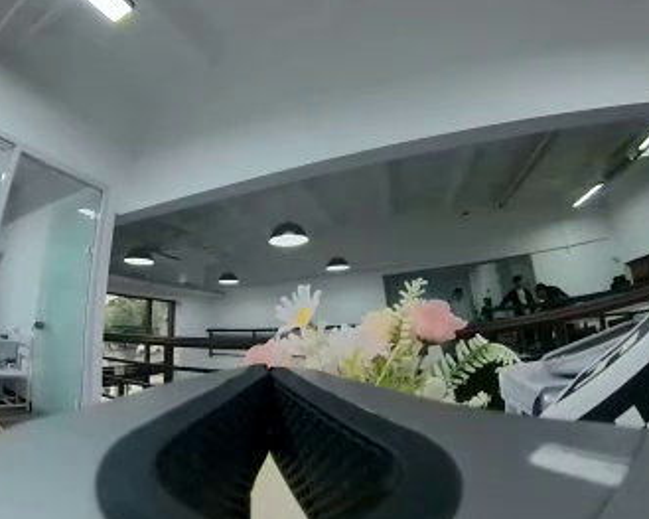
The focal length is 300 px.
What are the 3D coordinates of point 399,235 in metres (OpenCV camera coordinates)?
(1.844, -0.562, 7.341)

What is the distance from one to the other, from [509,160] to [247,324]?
6934mm

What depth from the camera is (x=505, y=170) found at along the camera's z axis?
18.010 feet

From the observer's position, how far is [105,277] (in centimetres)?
229.1

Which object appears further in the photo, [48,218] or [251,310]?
[251,310]

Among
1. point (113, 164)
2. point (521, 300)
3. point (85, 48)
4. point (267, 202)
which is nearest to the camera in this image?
point (85, 48)

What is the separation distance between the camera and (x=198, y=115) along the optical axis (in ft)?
8.180

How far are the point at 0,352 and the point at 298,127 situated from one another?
10.730ft

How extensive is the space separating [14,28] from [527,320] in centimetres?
436.7

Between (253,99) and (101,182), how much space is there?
168.1 centimetres

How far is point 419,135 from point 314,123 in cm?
77.4

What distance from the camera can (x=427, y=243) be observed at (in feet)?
23.698

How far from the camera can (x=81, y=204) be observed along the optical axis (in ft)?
7.301

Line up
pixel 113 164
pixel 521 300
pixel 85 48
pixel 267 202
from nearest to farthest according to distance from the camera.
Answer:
pixel 85 48, pixel 113 164, pixel 267 202, pixel 521 300

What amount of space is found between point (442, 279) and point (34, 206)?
7711 millimetres

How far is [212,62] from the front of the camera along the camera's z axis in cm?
248.1

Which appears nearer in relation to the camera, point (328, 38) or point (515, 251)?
point (328, 38)

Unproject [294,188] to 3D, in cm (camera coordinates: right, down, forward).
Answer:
(-53.0, -131.9, 539.4)

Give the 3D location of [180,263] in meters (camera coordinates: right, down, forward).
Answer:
(-2.968, 0.127, 5.707)

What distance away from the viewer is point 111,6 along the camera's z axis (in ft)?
3.579

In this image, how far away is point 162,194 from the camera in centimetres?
242.0

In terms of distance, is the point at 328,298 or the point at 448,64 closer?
the point at 448,64

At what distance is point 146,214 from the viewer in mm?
2550
